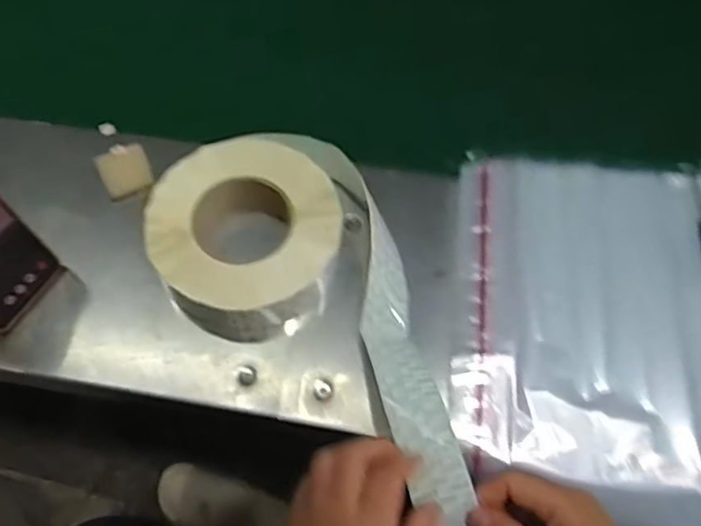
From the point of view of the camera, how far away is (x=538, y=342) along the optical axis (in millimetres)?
510

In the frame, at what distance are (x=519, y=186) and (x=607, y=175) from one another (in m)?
0.078

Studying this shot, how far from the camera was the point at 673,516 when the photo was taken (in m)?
0.463

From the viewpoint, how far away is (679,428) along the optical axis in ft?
1.602

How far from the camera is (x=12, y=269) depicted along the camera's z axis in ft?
1.562

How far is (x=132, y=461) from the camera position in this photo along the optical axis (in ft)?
3.509

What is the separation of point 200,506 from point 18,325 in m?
0.639

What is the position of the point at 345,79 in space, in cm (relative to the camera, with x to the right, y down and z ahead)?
(-0.8, -20.5, 73.2)

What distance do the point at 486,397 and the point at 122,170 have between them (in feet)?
1.190

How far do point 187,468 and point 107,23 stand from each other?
0.705 metres

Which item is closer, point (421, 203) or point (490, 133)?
point (421, 203)

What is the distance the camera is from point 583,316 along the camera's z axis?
1.722 feet

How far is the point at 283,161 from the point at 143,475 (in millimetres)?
765

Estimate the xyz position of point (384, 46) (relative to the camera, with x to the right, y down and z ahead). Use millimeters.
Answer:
(33, -227, 691)

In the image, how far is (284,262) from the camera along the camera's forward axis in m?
0.498

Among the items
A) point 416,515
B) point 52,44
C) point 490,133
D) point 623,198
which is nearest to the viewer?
point 416,515

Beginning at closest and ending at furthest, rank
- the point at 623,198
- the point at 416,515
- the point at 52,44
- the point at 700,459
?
the point at 416,515
the point at 700,459
the point at 623,198
the point at 52,44

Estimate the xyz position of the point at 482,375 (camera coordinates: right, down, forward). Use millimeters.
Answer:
(99, 86, 496)

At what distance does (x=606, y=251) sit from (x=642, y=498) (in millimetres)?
192

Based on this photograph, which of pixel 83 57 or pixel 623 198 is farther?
pixel 83 57

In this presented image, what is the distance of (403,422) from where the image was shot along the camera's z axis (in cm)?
43.7

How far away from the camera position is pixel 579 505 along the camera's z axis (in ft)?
1.279

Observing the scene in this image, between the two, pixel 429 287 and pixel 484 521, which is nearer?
pixel 484 521
